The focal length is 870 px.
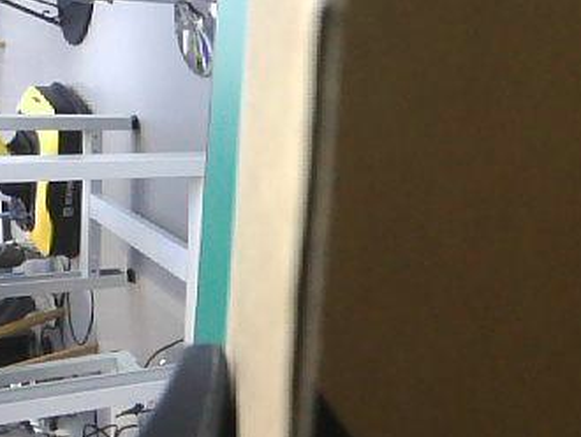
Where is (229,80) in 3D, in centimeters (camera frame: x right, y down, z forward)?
(-4.1, -9.4, 58.3)

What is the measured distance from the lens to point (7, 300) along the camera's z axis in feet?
11.322

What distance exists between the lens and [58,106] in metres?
3.262

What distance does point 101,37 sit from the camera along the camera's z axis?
10.142ft

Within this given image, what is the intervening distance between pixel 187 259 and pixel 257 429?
2.032 metres

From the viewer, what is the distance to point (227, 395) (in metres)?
0.103

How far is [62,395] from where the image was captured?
1908 millimetres

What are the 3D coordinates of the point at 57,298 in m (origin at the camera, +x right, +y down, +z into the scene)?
(-0.934, 0.322, 3.458)

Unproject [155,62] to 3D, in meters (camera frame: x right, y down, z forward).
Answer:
(-0.419, -0.487, 2.673)

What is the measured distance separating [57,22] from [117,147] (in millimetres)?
798

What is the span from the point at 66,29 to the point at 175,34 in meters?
1.050

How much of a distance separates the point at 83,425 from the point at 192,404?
2994 mm

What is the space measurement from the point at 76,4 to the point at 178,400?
134.44 inches

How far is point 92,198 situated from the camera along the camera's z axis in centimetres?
276.0

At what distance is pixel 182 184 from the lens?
235.4cm

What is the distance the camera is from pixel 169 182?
242.3 cm

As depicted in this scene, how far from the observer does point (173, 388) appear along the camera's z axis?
101 millimetres

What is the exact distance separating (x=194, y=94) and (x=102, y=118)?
21.57 inches
